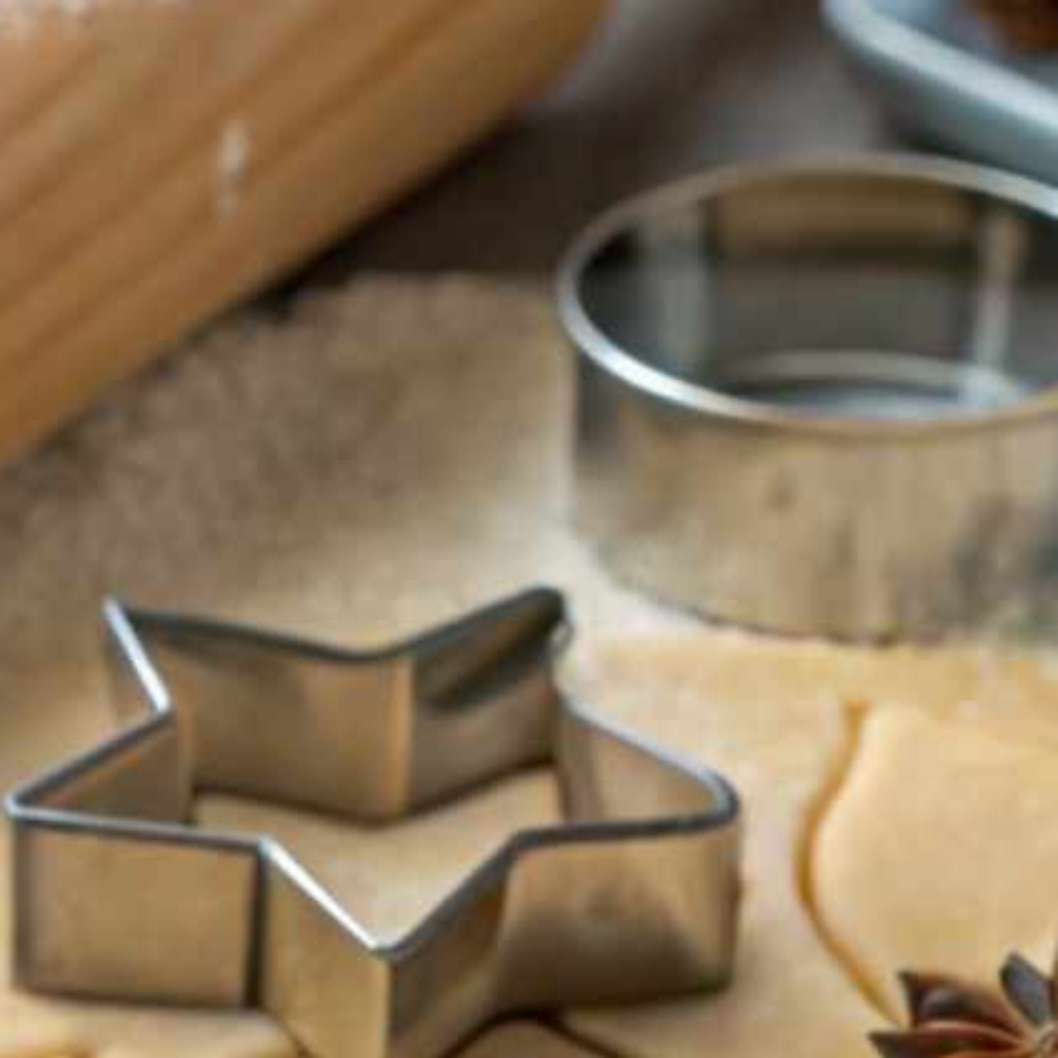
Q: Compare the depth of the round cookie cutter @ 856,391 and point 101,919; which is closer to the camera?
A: point 101,919
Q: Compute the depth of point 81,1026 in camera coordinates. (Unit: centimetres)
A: 57.6 centimeters
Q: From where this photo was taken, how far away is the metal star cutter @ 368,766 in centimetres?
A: 60.3 centimeters
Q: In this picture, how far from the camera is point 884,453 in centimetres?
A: 62.7 centimeters
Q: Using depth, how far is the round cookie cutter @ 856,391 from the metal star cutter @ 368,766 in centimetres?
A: 10.8 centimeters
